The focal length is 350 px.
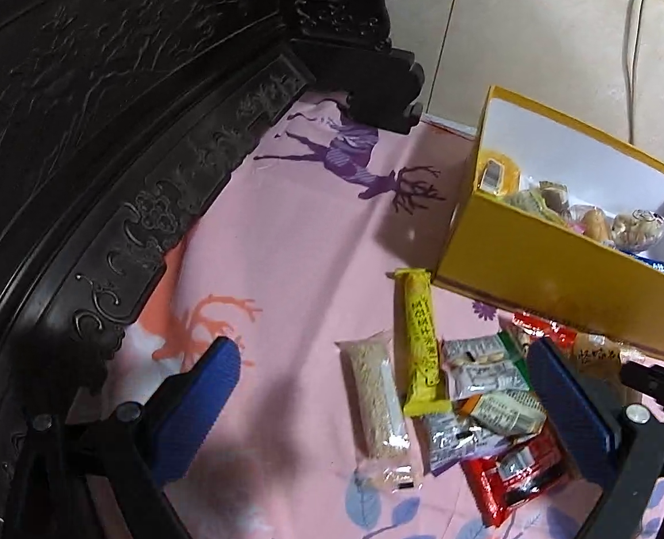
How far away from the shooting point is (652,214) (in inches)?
12.32

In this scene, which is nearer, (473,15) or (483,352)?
(483,352)

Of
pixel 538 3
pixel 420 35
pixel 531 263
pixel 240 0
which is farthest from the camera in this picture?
pixel 420 35

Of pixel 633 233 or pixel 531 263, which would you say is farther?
pixel 633 233

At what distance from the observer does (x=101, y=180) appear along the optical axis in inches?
8.64

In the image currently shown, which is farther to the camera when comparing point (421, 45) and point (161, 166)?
point (421, 45)

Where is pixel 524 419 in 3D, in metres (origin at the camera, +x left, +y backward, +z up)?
(-0.141, -0.224, -0.119)

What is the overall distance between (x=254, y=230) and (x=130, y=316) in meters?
0.165

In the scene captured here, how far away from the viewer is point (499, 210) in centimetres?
22.9

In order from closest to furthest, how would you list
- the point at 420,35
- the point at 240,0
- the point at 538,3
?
the point at 240,0 → the point at 538,3 → the point at 420,35

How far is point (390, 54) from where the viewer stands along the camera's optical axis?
389 mm

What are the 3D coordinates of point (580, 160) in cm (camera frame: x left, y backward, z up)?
(-32.0, -36.0, 13.8)

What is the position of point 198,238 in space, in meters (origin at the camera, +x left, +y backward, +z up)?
(0.131, -0.326, 0.028)

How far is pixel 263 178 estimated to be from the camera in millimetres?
404

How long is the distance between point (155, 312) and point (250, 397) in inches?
4.74

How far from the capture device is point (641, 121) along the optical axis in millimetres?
359

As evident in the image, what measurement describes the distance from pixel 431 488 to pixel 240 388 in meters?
0.166

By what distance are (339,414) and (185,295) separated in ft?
0.532

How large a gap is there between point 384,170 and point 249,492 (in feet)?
1.229

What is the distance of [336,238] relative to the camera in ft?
1.174

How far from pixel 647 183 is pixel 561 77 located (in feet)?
0.659

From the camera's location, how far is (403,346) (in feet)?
0.962

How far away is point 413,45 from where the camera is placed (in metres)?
0.435
